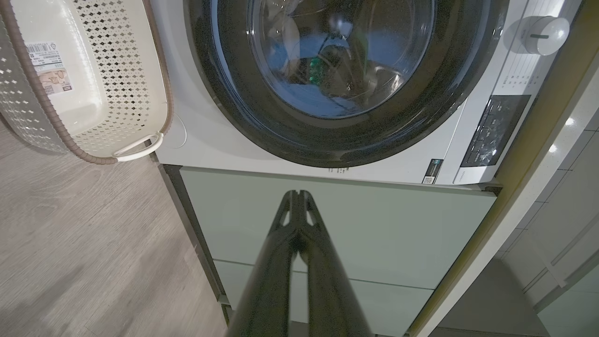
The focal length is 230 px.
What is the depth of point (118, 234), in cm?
53.7
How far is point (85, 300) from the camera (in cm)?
46.2
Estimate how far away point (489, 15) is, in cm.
29.7
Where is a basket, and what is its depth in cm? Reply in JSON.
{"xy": [117, 70], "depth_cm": 44.9}
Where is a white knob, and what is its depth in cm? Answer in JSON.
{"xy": [545, 34], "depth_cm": 32.2}
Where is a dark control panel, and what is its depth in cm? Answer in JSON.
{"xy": [496, 131], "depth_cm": 41.7}
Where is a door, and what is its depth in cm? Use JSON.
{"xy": [281, 140], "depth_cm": 46.3}
